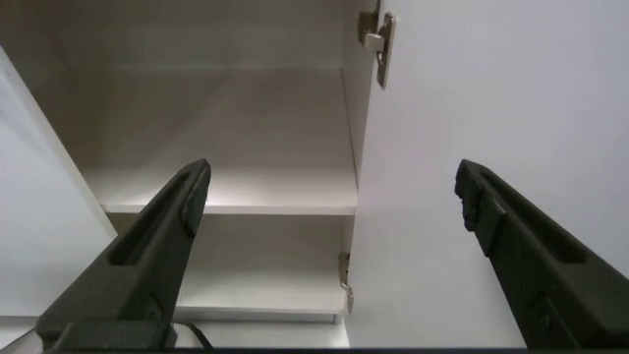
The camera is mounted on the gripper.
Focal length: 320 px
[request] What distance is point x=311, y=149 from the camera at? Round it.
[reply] Around 53 cm.
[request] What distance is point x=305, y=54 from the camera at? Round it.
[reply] Around 73 cm.
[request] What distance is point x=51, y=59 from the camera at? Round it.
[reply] Around 71 cm.
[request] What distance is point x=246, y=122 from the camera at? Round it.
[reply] Around 60 cm.
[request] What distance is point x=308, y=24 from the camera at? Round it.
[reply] Around 68 cm.
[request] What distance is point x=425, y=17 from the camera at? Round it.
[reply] Around 20 cm.
